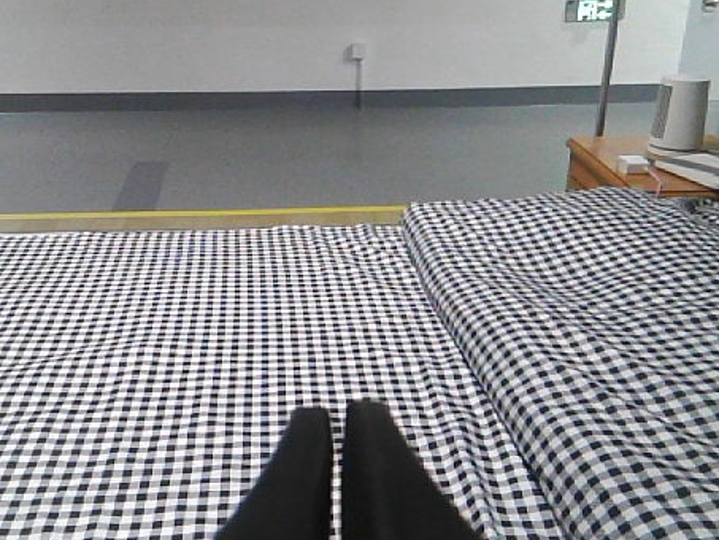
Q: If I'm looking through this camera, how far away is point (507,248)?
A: 1.249 metres
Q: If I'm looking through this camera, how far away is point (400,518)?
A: 0.084 metres
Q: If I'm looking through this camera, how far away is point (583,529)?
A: 0.704 metres
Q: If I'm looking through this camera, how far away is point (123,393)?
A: 0.946 metres
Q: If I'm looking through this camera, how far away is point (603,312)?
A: 1.035 metres
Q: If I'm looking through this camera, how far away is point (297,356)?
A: 1.041 metres
